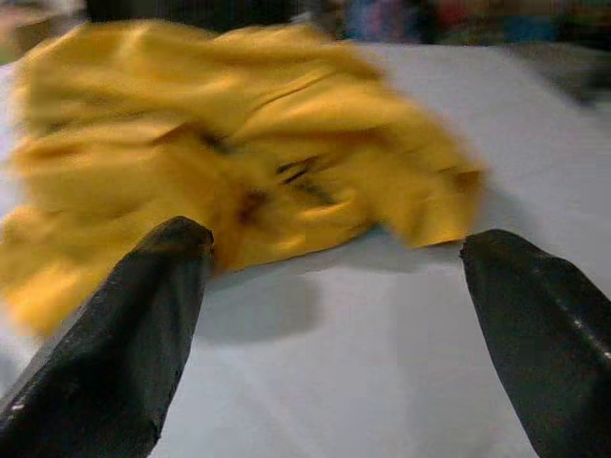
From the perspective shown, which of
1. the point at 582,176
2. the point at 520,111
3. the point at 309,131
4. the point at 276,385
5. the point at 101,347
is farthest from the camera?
the point at 520,111

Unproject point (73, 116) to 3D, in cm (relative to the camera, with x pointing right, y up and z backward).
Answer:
(-10.8, 5.0, -18.1)

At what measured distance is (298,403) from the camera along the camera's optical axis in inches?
5.33

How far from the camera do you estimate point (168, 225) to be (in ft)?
0.310

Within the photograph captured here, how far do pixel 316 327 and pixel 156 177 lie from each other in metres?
0.088

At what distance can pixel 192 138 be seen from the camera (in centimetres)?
17.7

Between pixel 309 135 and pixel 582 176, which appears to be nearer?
pixel 309 135

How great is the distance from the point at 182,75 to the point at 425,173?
125 millimetres

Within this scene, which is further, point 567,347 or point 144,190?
point 144,190

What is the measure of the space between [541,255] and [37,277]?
0.577 ft

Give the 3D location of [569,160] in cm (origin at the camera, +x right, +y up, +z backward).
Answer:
(19.8, 4.8, -29.0)

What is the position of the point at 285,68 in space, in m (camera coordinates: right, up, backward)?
(-0.010, 0.079, -0.196)

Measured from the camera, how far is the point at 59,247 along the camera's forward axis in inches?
6.07

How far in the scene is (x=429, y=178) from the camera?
0.620 feet

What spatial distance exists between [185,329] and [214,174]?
0.101 m

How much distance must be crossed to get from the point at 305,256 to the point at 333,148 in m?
0.056

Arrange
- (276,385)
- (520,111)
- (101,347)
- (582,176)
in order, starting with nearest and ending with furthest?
(101,347)
(276,385)
(582,176)
(520,111)

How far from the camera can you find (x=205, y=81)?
184mm

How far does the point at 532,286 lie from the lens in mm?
71

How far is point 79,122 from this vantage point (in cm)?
18.0

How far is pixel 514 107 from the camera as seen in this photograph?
386 mm

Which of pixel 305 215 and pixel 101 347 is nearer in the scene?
pixel 101 347
